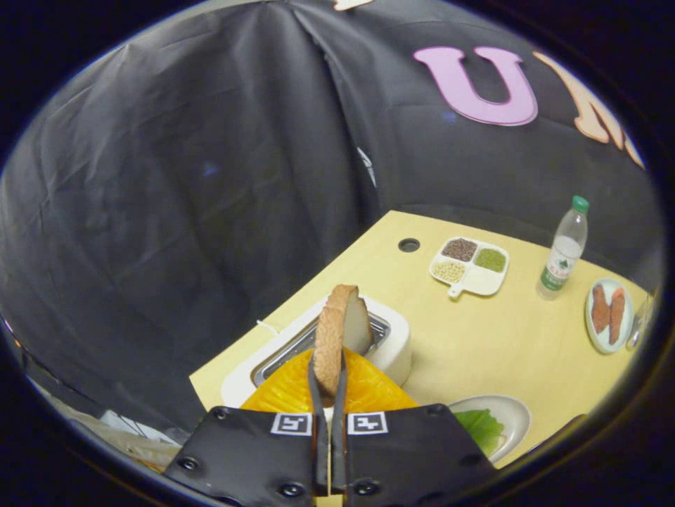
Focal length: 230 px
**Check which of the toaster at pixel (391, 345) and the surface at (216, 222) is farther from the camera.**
surface at (216, 222)

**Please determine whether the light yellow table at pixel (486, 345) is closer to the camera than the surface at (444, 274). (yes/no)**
yes

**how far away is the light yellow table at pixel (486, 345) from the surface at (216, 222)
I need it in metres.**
0.687

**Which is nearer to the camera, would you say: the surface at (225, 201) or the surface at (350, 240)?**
surface at (225, 201)

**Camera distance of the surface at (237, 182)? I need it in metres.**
0.565

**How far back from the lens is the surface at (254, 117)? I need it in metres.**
0.509

